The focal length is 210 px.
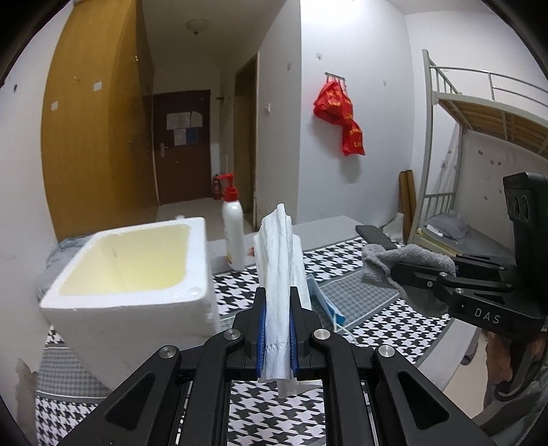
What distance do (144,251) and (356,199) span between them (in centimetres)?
184.0

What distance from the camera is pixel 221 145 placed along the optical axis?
10.838ft

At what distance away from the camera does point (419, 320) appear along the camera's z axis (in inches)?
11.57

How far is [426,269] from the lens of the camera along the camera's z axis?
0.451 feet

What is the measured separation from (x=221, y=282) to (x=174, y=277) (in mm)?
132

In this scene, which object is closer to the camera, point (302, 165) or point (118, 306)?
point (118, 306)

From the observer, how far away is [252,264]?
46.9 centimetres

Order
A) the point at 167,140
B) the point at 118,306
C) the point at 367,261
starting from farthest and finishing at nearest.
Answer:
the point at 167,140 > the point at 367,261 > the point at 118,306

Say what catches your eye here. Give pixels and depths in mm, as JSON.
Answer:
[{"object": "houndstooth cloth", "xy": [376, 329], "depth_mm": 292}, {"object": "open foam box", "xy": [129, 274], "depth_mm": 261}, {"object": "folded white tissue", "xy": [282, 261], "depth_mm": 120}]

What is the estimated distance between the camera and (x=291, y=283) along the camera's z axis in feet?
0.407

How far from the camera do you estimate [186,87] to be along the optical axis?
9.001ft

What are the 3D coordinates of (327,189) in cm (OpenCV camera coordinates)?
(41.4, -39.5, 161.7)

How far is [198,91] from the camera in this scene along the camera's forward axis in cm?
286.7

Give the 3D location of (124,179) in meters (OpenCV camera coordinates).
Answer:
(-1.184, -0.467, 1.297)

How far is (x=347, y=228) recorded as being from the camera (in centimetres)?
66.3

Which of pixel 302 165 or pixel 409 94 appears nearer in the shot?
pixel 302 165

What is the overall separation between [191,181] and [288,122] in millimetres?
2691

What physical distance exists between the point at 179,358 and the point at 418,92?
2.884 meters
